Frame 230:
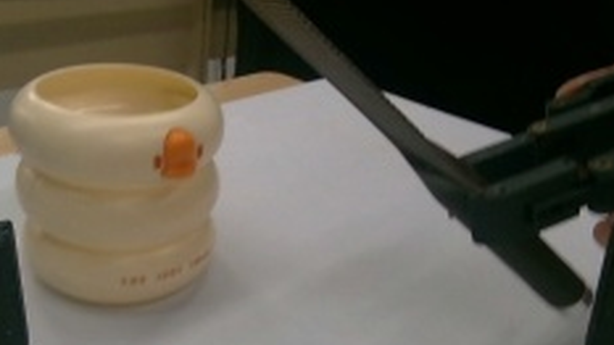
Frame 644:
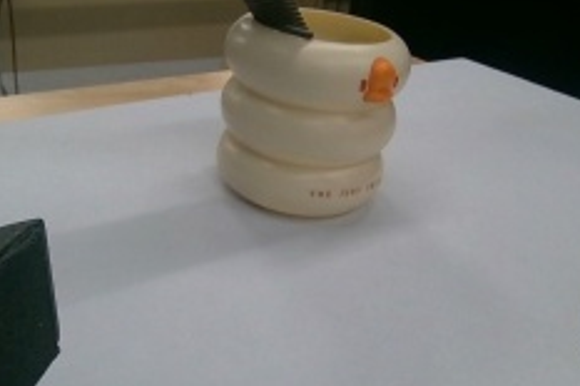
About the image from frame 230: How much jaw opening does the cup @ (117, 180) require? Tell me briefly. About 9.6 centimeters across.
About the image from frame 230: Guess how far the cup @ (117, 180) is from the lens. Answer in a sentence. I'd estimate 25.0 centimeters.
